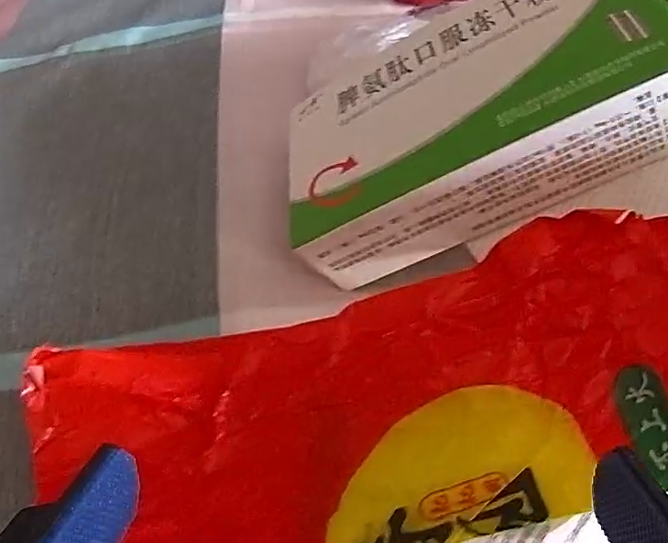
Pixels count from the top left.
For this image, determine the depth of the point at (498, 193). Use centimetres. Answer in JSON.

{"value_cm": 16.0}

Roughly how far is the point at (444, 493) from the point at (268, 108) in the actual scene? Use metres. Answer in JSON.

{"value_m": 0.194}

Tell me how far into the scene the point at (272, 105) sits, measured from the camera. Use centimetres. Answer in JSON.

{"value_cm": 26.2}

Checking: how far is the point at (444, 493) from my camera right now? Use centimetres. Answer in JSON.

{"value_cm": 13.3}

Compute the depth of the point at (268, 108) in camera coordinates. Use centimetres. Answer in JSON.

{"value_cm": 26.0}

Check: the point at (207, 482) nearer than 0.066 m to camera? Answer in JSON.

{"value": false}

